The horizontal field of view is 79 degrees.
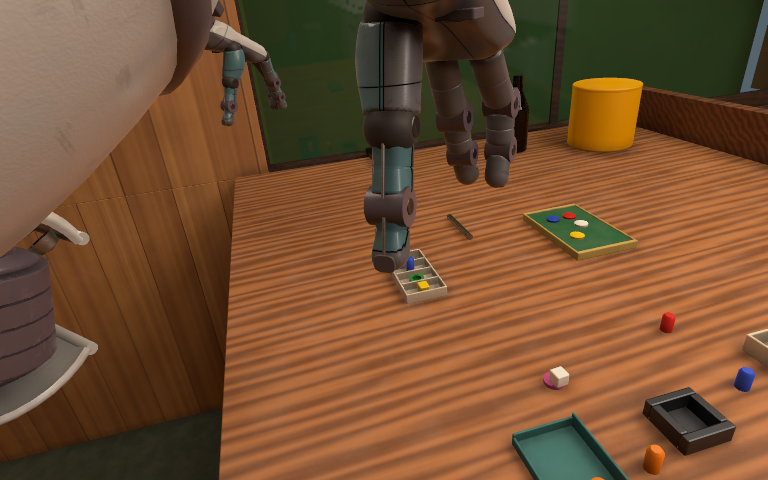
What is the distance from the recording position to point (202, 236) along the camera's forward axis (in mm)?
1475

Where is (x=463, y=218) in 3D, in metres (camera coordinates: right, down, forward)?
(0.175, -0.047, 1.027)

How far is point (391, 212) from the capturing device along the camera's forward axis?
25.0 centimetres

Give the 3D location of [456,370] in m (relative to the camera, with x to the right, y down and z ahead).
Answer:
(0.095, 0.172, 0.616)

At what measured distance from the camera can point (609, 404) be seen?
54.7 cm

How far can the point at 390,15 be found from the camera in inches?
9.05

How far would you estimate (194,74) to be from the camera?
1.276m

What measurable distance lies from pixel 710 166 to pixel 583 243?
0.594 metres

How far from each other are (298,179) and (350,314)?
0.694 m

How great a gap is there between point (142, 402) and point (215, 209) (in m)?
0.793

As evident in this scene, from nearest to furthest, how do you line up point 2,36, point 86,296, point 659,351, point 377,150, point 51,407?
point 2,36, point 377,150, point 659,351, point 86,296, point 51,407

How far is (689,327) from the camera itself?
65.5 centimetres

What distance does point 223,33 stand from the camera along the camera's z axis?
82.2cm

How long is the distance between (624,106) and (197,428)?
5.728 feet

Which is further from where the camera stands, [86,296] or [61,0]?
[86,296]

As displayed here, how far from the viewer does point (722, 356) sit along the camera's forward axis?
0.601m

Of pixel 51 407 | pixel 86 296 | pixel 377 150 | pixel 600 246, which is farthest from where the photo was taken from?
pixel 51 407

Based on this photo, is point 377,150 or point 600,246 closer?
point 377,150

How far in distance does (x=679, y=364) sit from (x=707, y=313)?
13.6 cm

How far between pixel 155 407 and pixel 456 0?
6.124 feet

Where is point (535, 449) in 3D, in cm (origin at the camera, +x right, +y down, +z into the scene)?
(16.1, 22.2, 49.6)

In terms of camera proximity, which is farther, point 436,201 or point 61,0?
point 436,201

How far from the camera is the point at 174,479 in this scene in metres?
1.520
